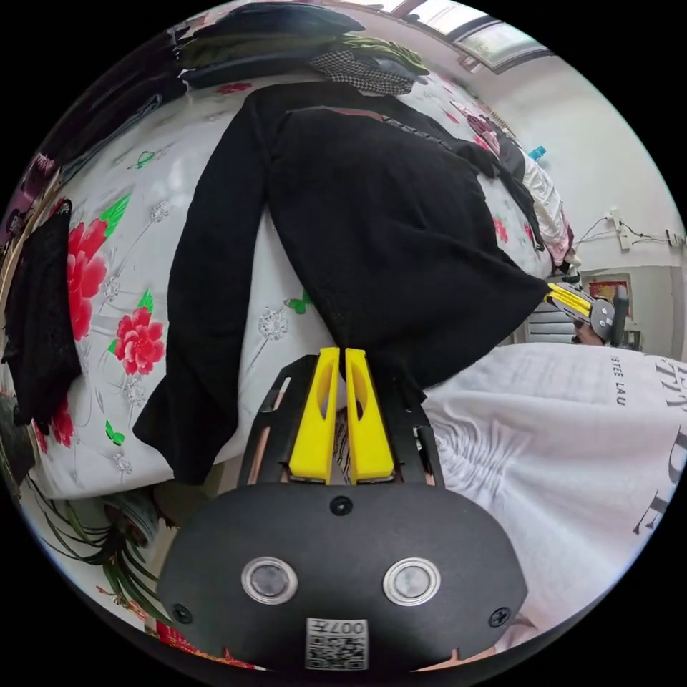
What's the 3D distance pixel (227, 187) to pixel (285, 426) in mm?
Answer:
278
Which of pixel (192, 236) and pixel (321, 461) is the camera farther from?
Answer:
pixel (192, 236)
If you measured straight from pixel (321, 461) to pixel (192, 236) with a ruler, what would you get in mm?
Answer:
259
Which sits further from the lens, pixel (313, 216) or pixel (214, 373)?
Answer:
pixel (313, 216)
Which of these two is further from the camera: pixel (227, 187), pixel (285, 426)?
Answer:
pixel (227, 187)
What depth does the camera see pixel (277, 247) at in mm?
Answer:
228
Quick check: how far is pixel (214, 373) from pixel (313, 216) in mm?
Answer:
222
